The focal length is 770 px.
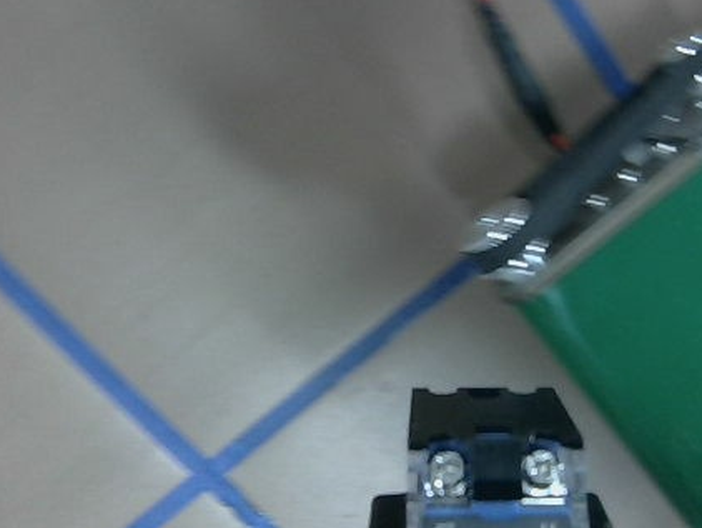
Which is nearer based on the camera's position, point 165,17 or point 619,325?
point 619,325

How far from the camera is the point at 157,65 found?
30.5 cm

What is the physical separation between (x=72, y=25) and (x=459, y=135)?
155mm

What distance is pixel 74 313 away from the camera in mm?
325

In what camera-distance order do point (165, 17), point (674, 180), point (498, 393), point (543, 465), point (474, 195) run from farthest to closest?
point (474, 195) → point (165, 17) → point (674, 180) → point (498, 393) → point (543, 465)

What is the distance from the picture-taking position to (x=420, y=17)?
0.309 meters

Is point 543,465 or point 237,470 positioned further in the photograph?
point 237,470

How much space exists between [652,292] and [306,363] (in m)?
0.149

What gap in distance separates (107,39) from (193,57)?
0.032m

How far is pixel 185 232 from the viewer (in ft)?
1.053

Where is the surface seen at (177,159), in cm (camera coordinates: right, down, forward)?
(-6.9, -4.2, 31.4)

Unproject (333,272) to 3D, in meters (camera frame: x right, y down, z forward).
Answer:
(-0.007, 0.004, 0.330)

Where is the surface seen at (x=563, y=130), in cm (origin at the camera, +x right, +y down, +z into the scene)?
(9.1, -5.7, 32.3)

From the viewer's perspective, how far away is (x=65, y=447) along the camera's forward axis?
1.108ft

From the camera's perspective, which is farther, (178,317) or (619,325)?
(178,317)

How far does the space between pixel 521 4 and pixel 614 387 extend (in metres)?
0.159

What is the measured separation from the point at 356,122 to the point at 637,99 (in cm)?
11.2

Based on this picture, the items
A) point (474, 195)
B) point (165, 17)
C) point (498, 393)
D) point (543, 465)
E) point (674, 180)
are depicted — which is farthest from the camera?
point (474, 195)

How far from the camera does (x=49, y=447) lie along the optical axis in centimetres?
33.7

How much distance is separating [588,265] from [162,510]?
0.704ft

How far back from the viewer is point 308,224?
32.4 centimetres

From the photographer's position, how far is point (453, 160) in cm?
32.3

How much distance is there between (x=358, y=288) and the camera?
33.2 centimetres
